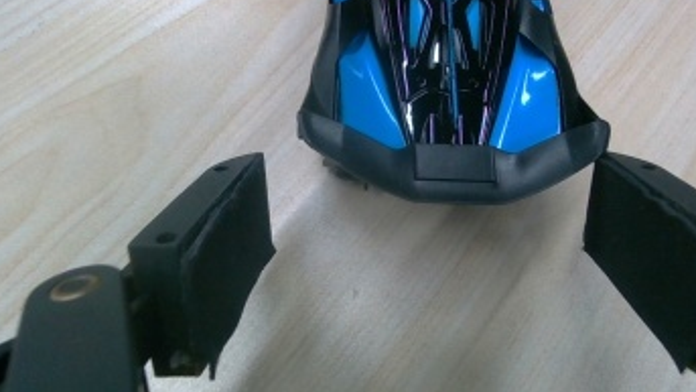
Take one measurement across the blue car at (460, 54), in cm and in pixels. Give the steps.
Physical size ≈ 6.2 cm
Edges: (317, 54), (563, 54)
Size in pixels = 563 − 317 = 246 px
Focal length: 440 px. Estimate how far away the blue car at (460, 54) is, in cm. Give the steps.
Depth = focal length × physical size ÷ size in pixels = 440 × 6.2 ÷ 246 = 11.1 cm
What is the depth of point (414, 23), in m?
0.111
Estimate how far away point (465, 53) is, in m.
0.109
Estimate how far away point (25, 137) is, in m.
0.126
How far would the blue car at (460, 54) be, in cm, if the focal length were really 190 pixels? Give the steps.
Depth = focal length × physical size ÷ size in pixels = 190 × 6.2 ÷ 246 = 4.8 cm
